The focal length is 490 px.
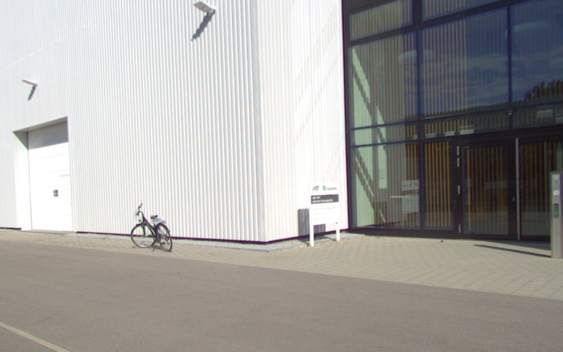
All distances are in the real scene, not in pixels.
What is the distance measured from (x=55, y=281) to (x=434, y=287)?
21.0 feet

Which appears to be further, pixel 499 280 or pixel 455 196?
pixel 455 196

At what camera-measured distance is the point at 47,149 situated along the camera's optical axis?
19.9 m

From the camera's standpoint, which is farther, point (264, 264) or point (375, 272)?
point (264, 264)

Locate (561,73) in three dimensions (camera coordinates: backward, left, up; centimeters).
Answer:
(-1173, -591, 210)

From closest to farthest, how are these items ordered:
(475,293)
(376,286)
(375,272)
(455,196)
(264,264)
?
(475,293), (376,286), (375,272), (264,264), (455,196)

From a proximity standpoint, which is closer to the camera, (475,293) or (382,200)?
(475,293)

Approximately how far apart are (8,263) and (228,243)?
548 centimetres

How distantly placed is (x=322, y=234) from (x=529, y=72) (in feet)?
19.9

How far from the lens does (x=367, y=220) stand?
15.7 metres

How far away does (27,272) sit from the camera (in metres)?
9.61

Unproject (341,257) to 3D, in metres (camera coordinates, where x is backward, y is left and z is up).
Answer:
(-10.12, -1.16, -1.61)

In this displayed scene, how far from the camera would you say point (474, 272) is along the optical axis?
8.21 meters

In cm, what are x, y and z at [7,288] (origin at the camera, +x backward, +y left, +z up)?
(-807, 486, -193)

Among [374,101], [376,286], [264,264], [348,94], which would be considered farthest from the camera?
[374,101]

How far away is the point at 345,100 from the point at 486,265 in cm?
727

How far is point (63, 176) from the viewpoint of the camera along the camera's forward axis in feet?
62.6

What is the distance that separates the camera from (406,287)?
7.23m

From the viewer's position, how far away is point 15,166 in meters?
20.6

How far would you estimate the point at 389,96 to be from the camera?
17.3 metres

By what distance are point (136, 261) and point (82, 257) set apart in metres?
1.93

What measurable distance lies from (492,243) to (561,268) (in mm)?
3598

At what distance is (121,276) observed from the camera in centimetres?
879
